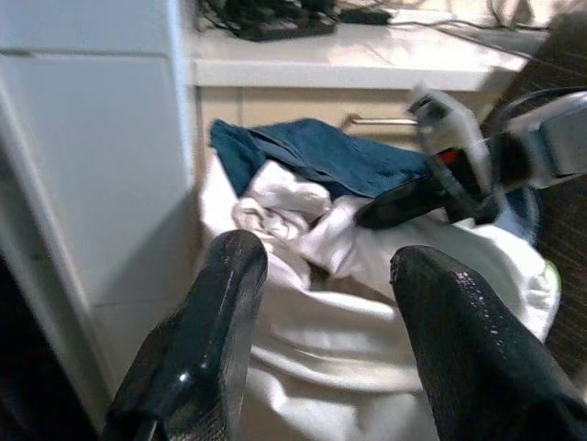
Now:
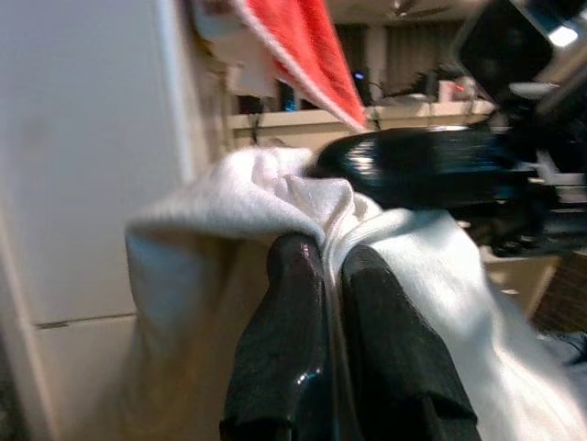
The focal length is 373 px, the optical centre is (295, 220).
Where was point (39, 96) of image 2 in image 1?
out of view
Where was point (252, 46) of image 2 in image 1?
out of view
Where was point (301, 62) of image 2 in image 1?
out of view
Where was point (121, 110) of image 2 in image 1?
out of view
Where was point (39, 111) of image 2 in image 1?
out of view
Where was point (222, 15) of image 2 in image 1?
out of view
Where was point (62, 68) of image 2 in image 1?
out of view
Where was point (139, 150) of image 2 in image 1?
out of view
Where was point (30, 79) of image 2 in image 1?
out of view
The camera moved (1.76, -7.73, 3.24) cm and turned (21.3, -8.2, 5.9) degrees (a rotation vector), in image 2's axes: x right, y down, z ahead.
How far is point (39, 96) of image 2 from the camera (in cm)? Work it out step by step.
Match in image 1: out of view, so can't triangulate
Estimated depth ~ 25.0 cm
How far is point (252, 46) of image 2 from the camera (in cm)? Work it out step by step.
Match in image 1: out of view, so can't triangulate
Estimated depth ~ 38.6 cm
